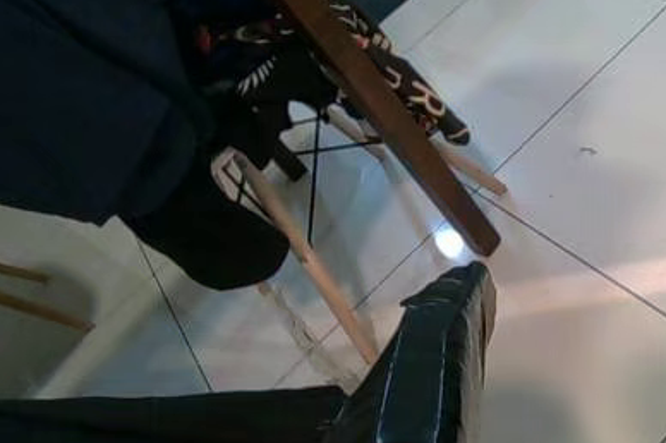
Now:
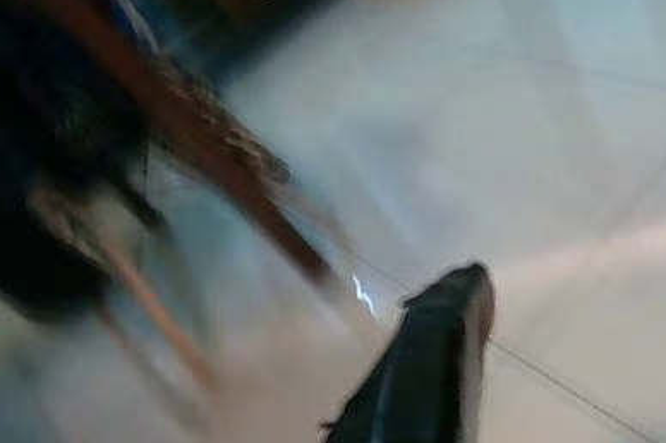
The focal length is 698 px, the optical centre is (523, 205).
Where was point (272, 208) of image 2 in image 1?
[447, 173]
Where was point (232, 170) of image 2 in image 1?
[411, 131]
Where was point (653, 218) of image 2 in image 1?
out of view
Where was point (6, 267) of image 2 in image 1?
[185, 233]
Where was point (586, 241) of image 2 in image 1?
out of view
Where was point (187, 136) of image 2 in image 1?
[370, 92]
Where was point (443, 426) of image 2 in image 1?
on the gripper
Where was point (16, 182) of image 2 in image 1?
[204, 145]
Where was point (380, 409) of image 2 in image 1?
on the gripper
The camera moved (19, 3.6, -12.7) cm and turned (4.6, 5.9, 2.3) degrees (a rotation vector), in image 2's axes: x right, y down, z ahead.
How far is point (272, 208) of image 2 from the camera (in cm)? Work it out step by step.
Match in image 1: (447, 173)
Lens distortion: small
Corrected for the turn = (447, 173) rotated by (-4.6, -5.9, -2.3) degrees = (373, 234)
Disparity in x = 373 − 272 = 101 px
Pixels from centre = 373 − 523 = -150 px
Depth = (focal length × move right − pixels from centre × move ahead) ÷ disparity = (698 × 19 − (-150) × (-12.7)) ÷ 101 = (13262 − 1905) ÷ 101 = 11357 ÷ 101 = 112.4 cm
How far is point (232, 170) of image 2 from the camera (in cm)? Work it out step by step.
Match in image 1: (411, 131)
Lens distortion: small
Corrected for the turn = (411, 131) rotated by (-4.6, -5.9, -2.3) degrees = (335, 192)
Disparity in x = 335 − 232 = 103 px
Pixels from centre = 335 − 523 = -188 px
Depth = (focal length × move right − pixels from centre × move ahead) ÷ disparity = (698 × 19 − (-188) × (-12.7)) ÷ 103 = (13262 − 2387.6) ÷ 103 = 10874.4 ÷ 103 = 105.6 cm
